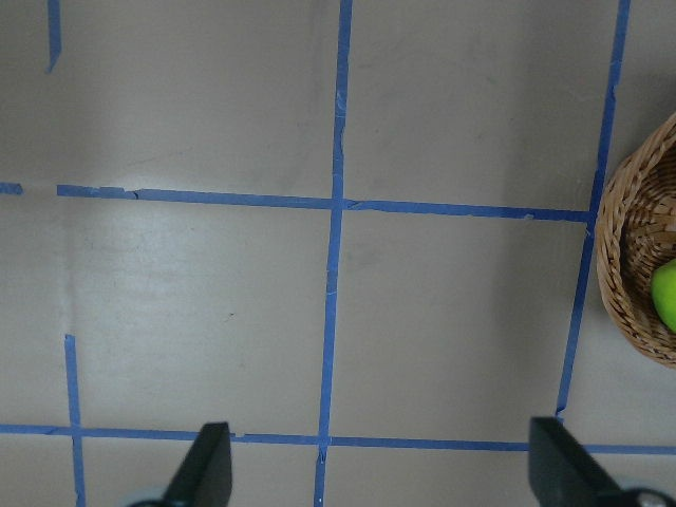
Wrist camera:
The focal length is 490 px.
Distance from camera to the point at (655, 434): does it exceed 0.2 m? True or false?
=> True.
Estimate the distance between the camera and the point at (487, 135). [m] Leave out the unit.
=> 0.436
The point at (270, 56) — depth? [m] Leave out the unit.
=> 0.417
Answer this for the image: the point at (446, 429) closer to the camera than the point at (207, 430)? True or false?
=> False.
